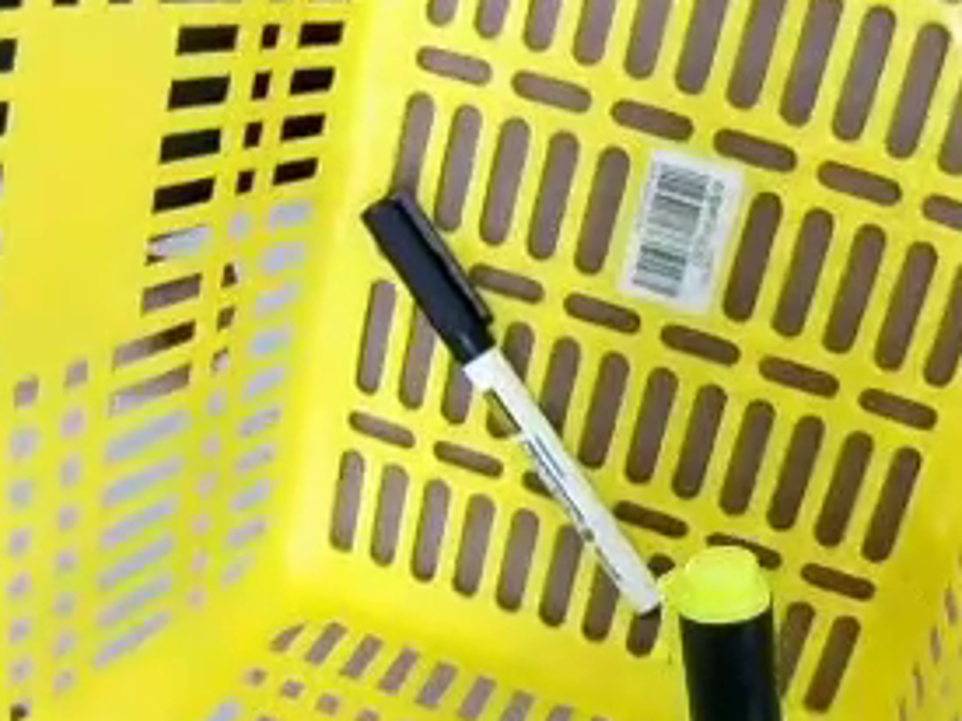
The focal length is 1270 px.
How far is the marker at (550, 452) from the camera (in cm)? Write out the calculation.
Actual size ≈ 13.7 cm
Edges: (382, 201), (654, 608)
Apparent size = √((654 - 382)² + (608 - 201)²) = 490 px
Distance = focal length × actual size / apparent size = 1270 × 13.7 / 490 = 35.5 cm
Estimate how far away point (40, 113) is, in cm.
21.4
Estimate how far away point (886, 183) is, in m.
0.31
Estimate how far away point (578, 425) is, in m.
0.35
